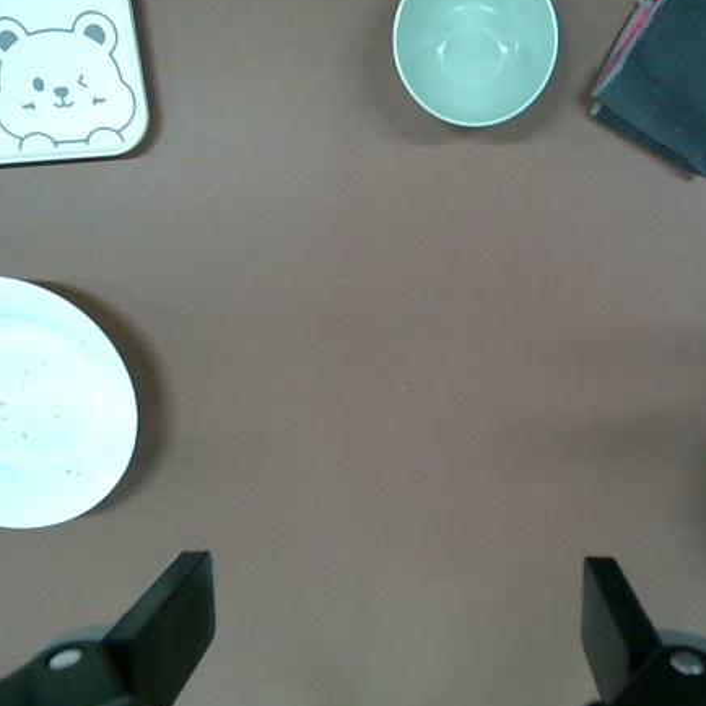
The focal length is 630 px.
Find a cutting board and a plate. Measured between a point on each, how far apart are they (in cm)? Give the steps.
Cutting board: pixel (30, 59), depth: about 50.3 cm
Plate: pixel (26, 387), depth: about 55.8 cm
Offset in the image plane: about 27.2 cm
Depth offset = 55.8 - 50.3 = 5.5 cm
Total distance = sqrt(offset in the image plane^2 + depth offset^2) = sqrt(27.2^2 + 5.5^2) = 27.8 cm
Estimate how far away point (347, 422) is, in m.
0.572
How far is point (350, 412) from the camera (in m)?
0.570
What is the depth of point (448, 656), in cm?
62.4
